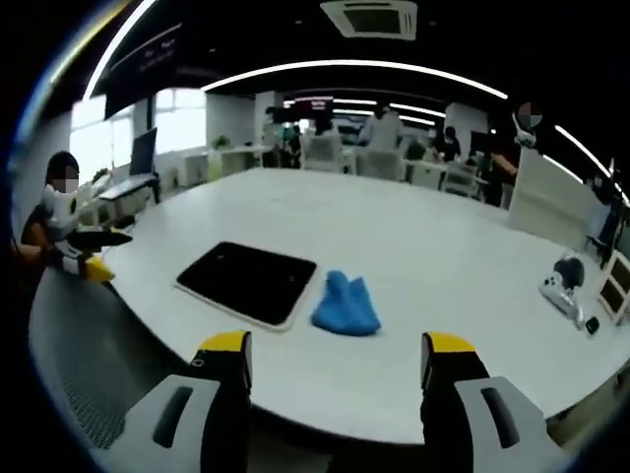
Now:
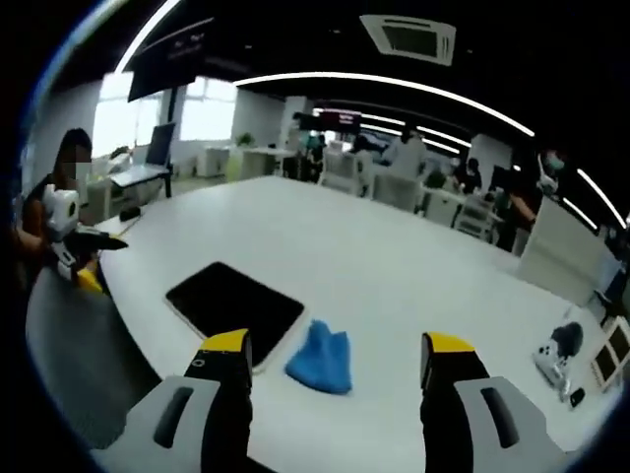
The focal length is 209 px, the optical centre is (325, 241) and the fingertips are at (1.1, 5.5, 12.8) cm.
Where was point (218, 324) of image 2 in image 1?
[234, 295]
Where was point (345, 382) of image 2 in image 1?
[372, 323]
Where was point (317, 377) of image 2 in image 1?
[343, 323]
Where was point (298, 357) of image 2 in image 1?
[322, 305]
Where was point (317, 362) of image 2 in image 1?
[341, 308]
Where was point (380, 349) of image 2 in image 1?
[397, 291]
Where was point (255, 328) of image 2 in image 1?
[272, 292]
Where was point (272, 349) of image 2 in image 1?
[292, 307]
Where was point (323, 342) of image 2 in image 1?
[343, 289]
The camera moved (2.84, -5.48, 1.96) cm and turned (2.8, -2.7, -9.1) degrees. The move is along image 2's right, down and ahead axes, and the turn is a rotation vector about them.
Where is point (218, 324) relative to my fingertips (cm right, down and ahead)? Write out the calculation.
Match in image 1: (234, 295)
Lens distortion: too large to triangulate
Depth by eye ≈ 27.1 cm
Right of the camera ≈ -16.3 cm
Down from the camera ≈ 12.7 cm
Offset = (right, down, depth) − fingertips = (-16.3, 12.7, 27.1) − (1.1, 5.5, 12.8) = (-17.4, 7.2, 14.3) cm
Between the fingers? no
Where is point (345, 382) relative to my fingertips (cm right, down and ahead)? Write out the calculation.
Match in image 1: (372, 323)
Lens distortion: too large to triangulate
Depth by eye ≈ 21.6 cm
Right of the camera ≈ 2.5 cm
Down from the camera ≈ 17.5 cm
Offset = (right, down, depth) − fingertips = (2.5, 17.5, 21.6) − (1.1, 5.5, 12.8) = (1.4, 12.0, 8.8) cm
Between the fingers? no
